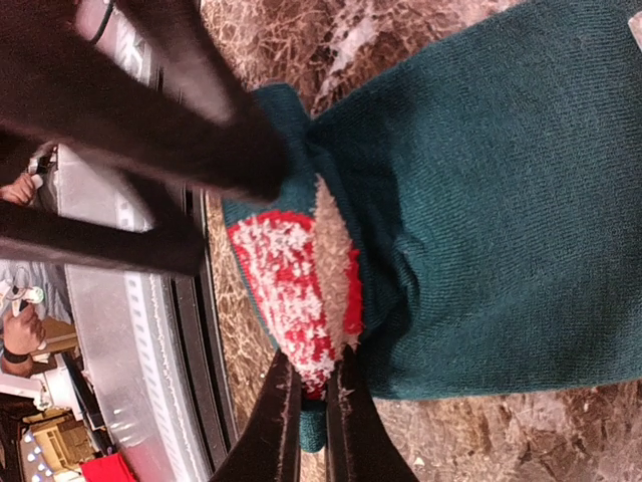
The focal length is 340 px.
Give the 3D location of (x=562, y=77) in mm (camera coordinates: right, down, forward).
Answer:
(50, -32, 50)

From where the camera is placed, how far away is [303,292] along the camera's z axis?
2.83 inches

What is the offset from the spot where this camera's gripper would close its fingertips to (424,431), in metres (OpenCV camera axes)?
(0.032, 0.025, 0.005)

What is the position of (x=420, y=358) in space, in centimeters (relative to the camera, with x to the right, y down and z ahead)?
(2.7, 2.9, 7.8)

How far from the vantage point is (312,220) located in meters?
0.07

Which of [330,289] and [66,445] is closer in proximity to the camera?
[330,289]

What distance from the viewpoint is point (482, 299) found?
6.9 centimetres

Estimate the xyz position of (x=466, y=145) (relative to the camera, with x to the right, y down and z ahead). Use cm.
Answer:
(3.3, -2.1, 6.6)

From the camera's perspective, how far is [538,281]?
0.06 m

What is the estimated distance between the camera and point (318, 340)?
71mm

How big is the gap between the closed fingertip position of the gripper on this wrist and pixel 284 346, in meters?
0.01

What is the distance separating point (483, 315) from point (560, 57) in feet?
0.19

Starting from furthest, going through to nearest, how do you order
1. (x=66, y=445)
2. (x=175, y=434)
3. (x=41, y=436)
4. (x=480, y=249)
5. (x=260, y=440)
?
1. (x=66, y=445)
2. (x=41, y=436)
3. (x=175, y=434)
4. (x=480, y=249)
5. (x=260, y=440)

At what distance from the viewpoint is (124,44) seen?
0.20 meters

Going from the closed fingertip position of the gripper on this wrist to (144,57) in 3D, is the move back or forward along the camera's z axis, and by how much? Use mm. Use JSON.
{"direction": "forward", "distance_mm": 93}

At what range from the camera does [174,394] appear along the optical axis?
19.7 centimetres

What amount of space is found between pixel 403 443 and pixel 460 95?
97mm

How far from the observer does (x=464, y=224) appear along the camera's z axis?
2.72 inches

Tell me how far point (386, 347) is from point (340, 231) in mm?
33

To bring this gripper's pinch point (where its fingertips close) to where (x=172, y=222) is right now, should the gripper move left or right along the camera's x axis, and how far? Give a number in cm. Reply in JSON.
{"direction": "left", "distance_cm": 3.8}

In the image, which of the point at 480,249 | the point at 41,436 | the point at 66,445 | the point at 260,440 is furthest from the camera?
the point at 66,445

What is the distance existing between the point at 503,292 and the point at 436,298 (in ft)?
0.05

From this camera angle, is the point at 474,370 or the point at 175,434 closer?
the point at 474,370

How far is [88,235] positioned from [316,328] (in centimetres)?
5.6

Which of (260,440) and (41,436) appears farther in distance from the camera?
(41,436)

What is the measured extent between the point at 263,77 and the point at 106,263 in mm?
81

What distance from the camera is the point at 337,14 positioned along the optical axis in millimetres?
87
